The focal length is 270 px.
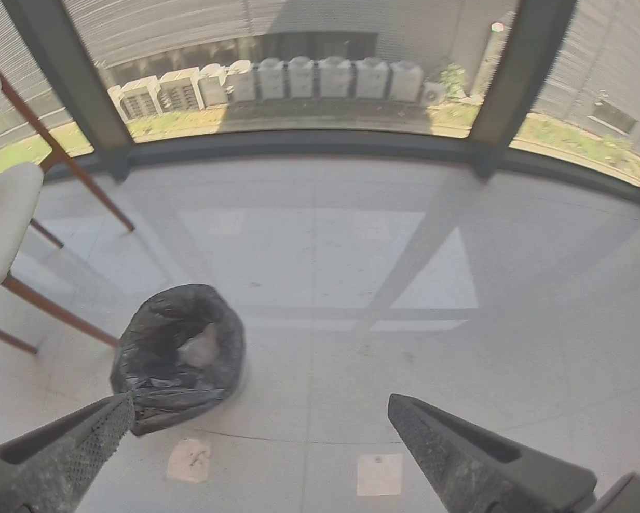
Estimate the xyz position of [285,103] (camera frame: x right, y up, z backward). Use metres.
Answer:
(-0.108, 0.559, -0.909)

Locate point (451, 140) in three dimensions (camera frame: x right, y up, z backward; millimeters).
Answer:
(535, 453, -1007)

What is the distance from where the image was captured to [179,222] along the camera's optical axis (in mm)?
806

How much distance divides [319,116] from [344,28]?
0.335 metres

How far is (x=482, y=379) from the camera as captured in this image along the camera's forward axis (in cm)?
63.3

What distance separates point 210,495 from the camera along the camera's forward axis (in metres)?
0.455

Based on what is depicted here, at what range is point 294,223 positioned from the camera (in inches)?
32.64

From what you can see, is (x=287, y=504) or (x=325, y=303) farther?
(x=325, y=303)

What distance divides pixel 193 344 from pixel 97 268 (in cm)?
54.7

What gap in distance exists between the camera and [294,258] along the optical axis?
77.3 centimetres

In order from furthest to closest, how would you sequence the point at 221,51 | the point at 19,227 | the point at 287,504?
1. the point at 221,51
2. the point at 287,504
3. the point at 19,227

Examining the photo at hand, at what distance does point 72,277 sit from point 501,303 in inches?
54.49

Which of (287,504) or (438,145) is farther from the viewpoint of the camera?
(438,145)

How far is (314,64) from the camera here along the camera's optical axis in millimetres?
786

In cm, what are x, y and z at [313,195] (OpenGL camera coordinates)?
(-1.9, 19.9, -88.3)

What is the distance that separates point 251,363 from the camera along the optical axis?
631mm

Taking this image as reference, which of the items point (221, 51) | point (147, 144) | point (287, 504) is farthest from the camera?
point (147, 144)

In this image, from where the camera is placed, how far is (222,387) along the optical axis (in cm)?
36.6

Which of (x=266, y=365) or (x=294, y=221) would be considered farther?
(x=294, y=221)

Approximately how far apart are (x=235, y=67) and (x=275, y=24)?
0.196 metres

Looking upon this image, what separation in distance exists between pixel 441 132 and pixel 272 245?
2.739 feet

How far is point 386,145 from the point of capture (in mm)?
971

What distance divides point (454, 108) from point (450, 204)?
39.2 centimetres
